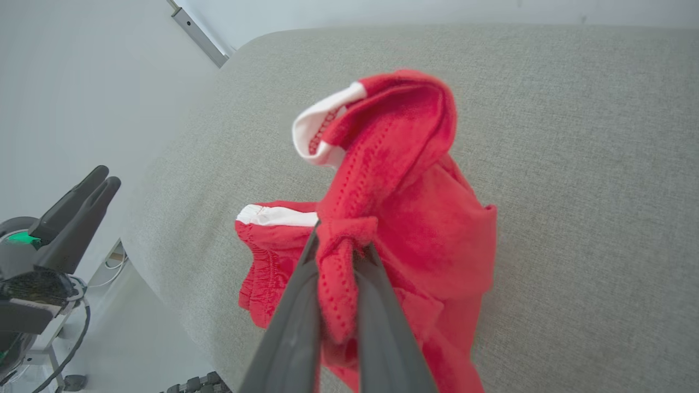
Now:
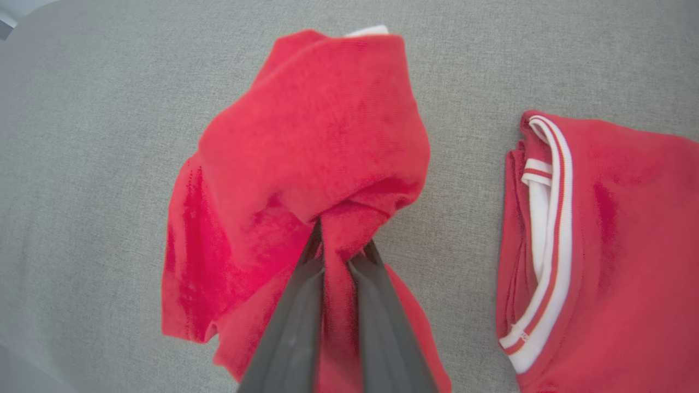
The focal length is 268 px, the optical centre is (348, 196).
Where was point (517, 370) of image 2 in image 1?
out of view
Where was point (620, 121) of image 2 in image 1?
out of view
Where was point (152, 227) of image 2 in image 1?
hidden
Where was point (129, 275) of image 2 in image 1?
hidden
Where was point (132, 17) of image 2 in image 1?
[358, 45]
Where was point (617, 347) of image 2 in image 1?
out of view
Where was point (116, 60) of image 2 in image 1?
[342, 78]
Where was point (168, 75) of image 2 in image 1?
hidden
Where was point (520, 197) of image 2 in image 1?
out of view
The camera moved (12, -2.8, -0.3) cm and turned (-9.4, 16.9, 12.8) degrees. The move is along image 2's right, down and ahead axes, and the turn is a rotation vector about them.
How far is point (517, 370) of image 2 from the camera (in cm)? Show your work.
Match in image 1: out of view, so can't triangulate
Depth ≈ 12.7 cm
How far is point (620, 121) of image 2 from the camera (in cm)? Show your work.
Match in image 1: out of view, so can't triangulate
Depth ≈ 18.0 cm
